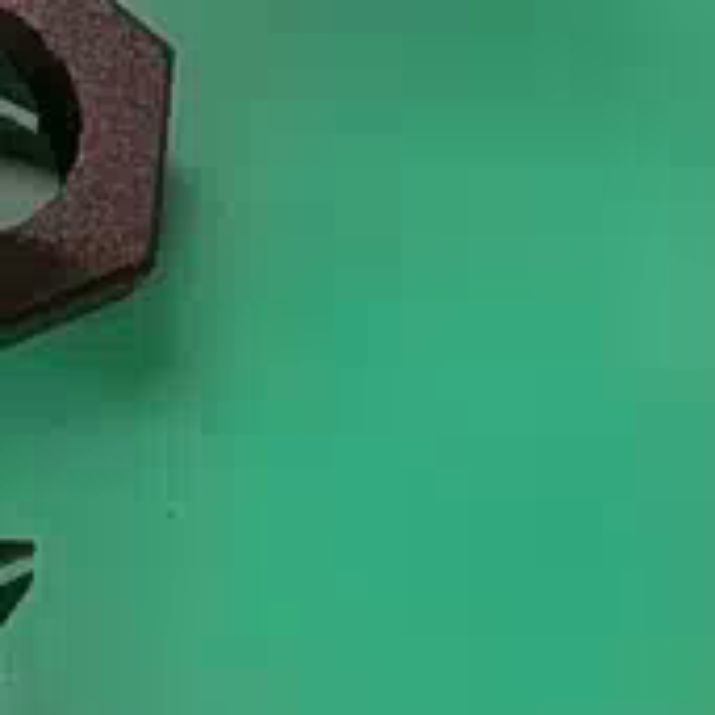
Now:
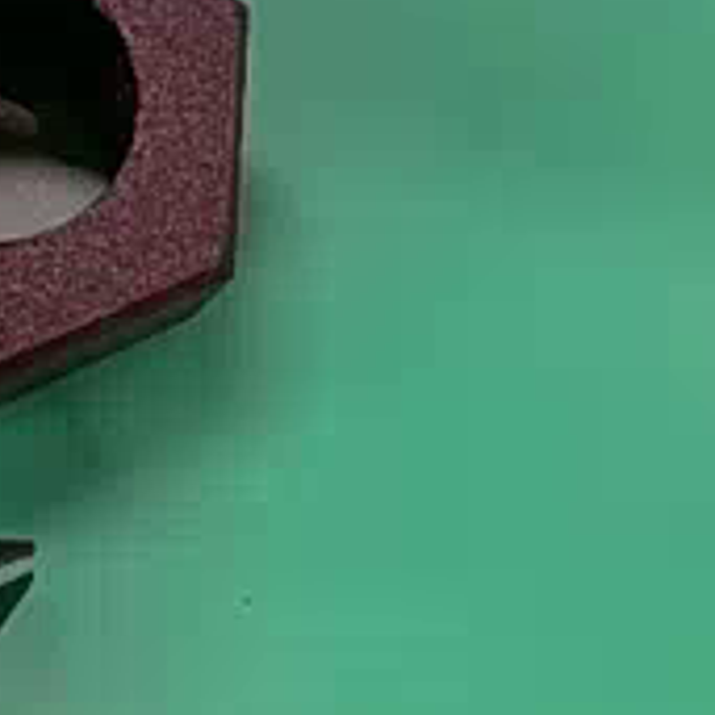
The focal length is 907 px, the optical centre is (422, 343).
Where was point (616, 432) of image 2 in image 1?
[499, 382]
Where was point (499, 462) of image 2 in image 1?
[397, 407]
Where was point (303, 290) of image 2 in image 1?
[228, 267]
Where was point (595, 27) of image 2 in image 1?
[483, 33]
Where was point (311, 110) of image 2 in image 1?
[233, 114]
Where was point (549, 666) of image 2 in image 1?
[441, 574]
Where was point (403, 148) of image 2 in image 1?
[313, 145]
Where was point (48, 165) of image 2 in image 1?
[10, 168]
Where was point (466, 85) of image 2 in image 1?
[368, 89]
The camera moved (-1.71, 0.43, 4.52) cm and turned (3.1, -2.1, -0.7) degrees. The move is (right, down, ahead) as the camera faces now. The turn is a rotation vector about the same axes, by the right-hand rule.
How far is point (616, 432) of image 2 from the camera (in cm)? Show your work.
In image 1: (499, 382)
Lens distortion: small
With the camera's turn undone = (499, 382) rotated by (-3.1, 2.1, 0.7) degrees = (532, 433)
Disparity in x = 532 − 616 = -84 px
Pixels from centre = 532 − 422 = 110 px
Depth = (focal length × move right − pixels from centre × move ahead) ÷ disparity = (907 × (-1.71) − 110 × 4.52) ÷ (-84) = (-1550.97 − 497.2) ÷ (-84) = -2048.17 ÷ (-84) = 24.4 cm
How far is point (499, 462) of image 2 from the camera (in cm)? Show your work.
In image 1: (397, 407)
Lens distortion: small
With the camera's turn undone = (397, 407) rotated by (-3.1, 2.1, 0.7) degrees = (429, 456)
Disparity in x = 429 − 499 = -70 px
Pixels from centre = 429 − 422 = 7 px
Depth = (focal length × move right − pixels from centre × move ahead) ÷ disparity = (907 × (-1.71) − 7 × 4.52) ÷ (-70) = (-1550.97 − 31.64) ÷ (-70) = -1582.61 ÷ (-70) = 22.6 cm
